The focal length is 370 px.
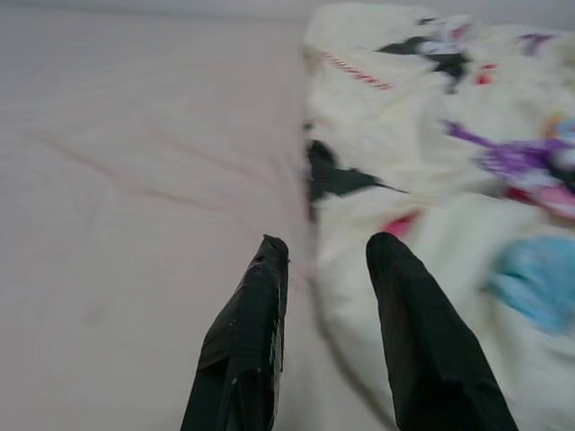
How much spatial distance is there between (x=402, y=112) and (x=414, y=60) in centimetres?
15.9

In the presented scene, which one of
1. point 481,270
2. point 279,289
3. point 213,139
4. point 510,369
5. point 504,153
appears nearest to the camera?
point 279,289

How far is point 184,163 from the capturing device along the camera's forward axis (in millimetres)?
528

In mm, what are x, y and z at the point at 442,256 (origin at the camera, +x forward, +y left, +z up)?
(297, -125, -31)

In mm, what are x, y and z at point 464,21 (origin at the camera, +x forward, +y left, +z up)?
(702, -341, 382)

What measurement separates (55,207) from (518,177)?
1.739ft

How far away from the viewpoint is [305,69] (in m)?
0.698

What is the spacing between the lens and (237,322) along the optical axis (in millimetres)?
69

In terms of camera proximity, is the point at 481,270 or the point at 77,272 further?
the point at 77,272

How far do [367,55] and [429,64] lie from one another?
4.23 inches

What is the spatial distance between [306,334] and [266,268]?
0.995 ft

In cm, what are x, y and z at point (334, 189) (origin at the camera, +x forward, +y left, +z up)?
(43.4, -5.5, 3.4)

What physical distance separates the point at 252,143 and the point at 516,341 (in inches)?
16.50

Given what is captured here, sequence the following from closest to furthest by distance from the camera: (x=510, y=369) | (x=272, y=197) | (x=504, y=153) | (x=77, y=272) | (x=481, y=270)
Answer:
(x=510, y=369)
(x=481, y=270)
(x=504, y=153)
(x=77, y=272)
(x=272, y=197)

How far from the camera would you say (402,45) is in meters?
0.667

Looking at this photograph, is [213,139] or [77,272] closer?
[77,272]

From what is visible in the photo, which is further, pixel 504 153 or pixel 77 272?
pixel 77 272

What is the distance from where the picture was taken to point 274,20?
0.861 meters

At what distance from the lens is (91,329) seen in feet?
1.220

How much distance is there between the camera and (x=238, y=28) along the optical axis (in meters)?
0.838

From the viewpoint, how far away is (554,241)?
0.908 feet

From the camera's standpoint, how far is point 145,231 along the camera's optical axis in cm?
45.0

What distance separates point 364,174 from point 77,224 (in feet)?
1.184
